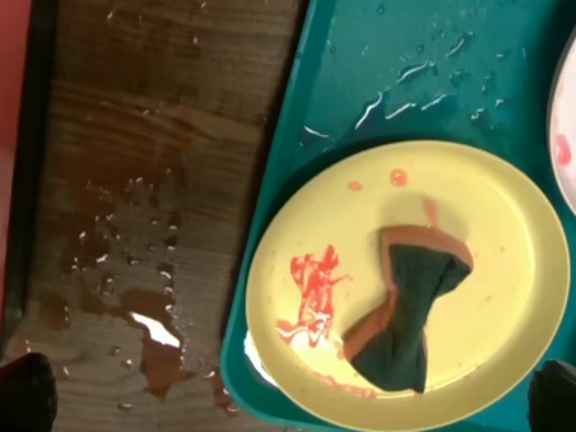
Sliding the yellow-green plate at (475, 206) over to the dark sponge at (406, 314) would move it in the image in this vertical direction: down.
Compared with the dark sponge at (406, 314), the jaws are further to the left in the image.
